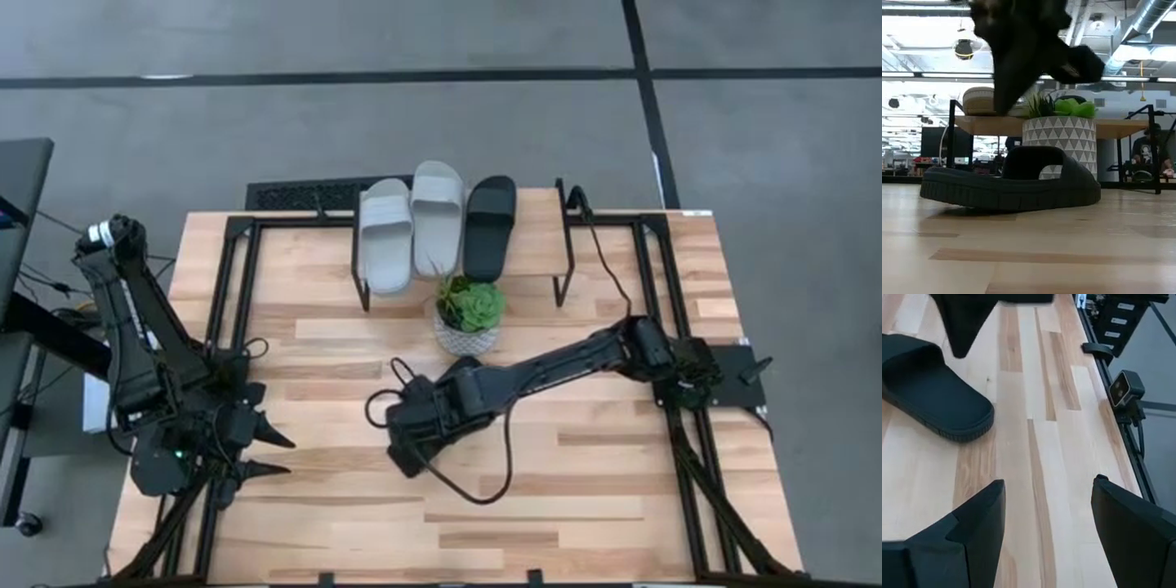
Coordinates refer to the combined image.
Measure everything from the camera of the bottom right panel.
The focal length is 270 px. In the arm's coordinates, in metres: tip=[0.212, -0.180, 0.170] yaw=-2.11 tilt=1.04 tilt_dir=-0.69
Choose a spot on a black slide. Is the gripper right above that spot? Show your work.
Black slide: at (914, 384)
Spot straight below the gripper: (987, 580)
Gap right in the picture ≈ -0.116 m
Gap up in the picture ≈ 0.216 m
Picture right, in the arm's axes = (cos(yaw), sin(yaw)) = (cos(-2.11), sin(-2.11)) = (-0.513, -0.858)
Picture up, in the arm's axes = (-sin(yaw), cos(yaw)) = (0.858, -0.513)
Move = gap right * picture right + gap up * picture up = -0.116 * (-0.513, -0.858) + 0.216 * (0.858, -0.513) = (0.245, -0.011) m
Target = tip + move = (0.212, -0.180) + (0.245, -0.011) = (0.457, -0.191) m
Distance to move = sqrt(0.245^2 + (-0.011)^2) = 0.245 m
Lined up (within 0.02 m)? 0.245 >= 0.02, so no
